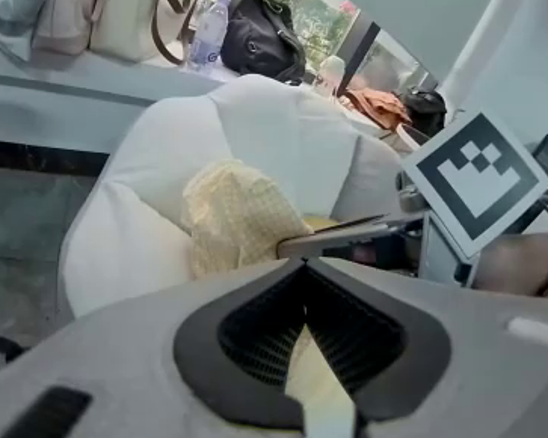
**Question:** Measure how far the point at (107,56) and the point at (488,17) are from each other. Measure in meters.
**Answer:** approx. 2.159 meters

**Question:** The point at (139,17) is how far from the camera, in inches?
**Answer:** approx. 13.0 inches

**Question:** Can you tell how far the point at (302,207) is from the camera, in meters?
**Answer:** approx. 0.625 meters

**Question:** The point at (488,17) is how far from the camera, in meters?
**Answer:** approx. 0.747 meters

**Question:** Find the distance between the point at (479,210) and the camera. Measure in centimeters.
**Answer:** approx. 9.4 centimeters

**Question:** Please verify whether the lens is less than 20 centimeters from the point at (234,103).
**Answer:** no

